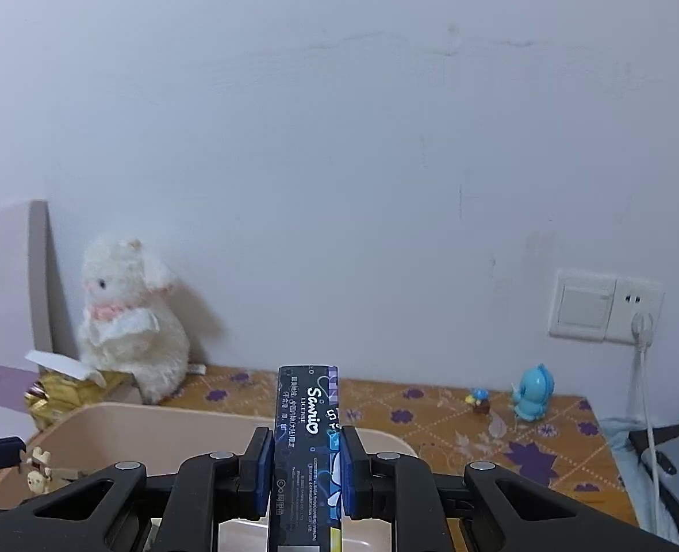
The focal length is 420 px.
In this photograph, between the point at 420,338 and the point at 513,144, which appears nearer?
the point at 513,144

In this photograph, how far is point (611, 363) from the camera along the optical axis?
0.522 m

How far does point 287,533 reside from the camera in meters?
0.097

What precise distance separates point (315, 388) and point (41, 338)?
2.248ft

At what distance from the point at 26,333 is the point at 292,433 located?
696 millimetres

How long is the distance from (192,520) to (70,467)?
1.097 feet

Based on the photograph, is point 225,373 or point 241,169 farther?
point 225,373

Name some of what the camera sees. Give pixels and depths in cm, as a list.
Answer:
- clip [39,467]: 17.8 cm
- dark blue flat box [309,453]: 11.8 cm
- small blue figurine [532,392]: 47.7 cm
- bin [148,425]: 32.4 cm

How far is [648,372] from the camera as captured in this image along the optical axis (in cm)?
51.3

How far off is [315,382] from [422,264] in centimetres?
41.7

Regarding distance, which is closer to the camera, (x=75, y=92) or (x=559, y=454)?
(x=559, y=454)

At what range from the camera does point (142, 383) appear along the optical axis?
50.7 cm

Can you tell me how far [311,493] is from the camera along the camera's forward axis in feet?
0.352

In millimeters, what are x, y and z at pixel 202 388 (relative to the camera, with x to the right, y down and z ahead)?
(-194, 156, 572)

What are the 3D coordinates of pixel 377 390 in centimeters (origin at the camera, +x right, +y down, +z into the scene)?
(5.3, 15.4, 57.1)

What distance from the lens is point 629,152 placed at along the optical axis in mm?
445

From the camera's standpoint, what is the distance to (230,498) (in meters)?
0.086

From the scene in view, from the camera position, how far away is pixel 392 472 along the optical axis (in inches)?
3.62
